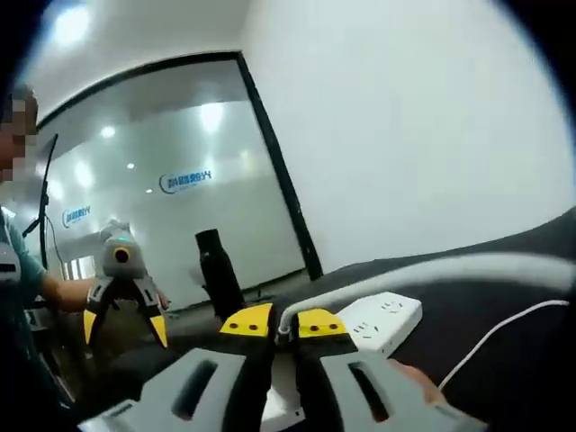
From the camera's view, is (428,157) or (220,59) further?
(220,59)

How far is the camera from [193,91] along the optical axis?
84.1 centimetres

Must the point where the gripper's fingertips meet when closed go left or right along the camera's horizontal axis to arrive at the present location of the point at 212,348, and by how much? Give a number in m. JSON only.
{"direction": "left", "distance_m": 0.040}

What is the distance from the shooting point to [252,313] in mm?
95

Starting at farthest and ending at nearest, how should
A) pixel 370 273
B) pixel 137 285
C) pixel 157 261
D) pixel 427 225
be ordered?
pixel 157 261 → pixel 370 273 → pixel 427 225 → pixel 137 285

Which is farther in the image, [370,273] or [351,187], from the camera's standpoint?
[351,187]

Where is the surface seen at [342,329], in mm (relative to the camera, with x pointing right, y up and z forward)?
(26, -53, 74)

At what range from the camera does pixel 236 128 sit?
868 millimetres

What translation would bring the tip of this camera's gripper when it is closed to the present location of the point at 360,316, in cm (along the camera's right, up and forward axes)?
(6.9, -5.5, 4.8)

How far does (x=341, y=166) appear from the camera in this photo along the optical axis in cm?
54.0

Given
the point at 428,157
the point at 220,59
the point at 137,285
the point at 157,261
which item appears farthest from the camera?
the point at 220,59

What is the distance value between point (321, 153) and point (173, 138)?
0.701m

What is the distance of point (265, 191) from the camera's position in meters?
0.836

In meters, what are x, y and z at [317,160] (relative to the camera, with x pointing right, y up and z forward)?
(0.106, 0.193, 0.641)

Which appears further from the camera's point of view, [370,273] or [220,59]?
[220,59]

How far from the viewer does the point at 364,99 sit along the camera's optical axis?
38.7 cm

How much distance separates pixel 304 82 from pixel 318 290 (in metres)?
0.682

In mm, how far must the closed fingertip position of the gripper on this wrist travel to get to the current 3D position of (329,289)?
327

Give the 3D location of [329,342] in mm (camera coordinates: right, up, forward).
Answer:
(18, -53, 65)

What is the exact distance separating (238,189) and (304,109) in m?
0.430

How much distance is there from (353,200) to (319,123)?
0.278 m

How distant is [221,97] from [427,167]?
1.056m

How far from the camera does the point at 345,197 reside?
0.562 m

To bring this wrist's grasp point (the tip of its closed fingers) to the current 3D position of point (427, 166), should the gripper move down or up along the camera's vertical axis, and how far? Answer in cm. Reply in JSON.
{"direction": "up", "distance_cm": 15.5}

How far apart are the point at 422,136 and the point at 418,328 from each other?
349 mm

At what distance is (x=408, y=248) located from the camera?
1.285 feet

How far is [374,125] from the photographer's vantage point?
389 mm
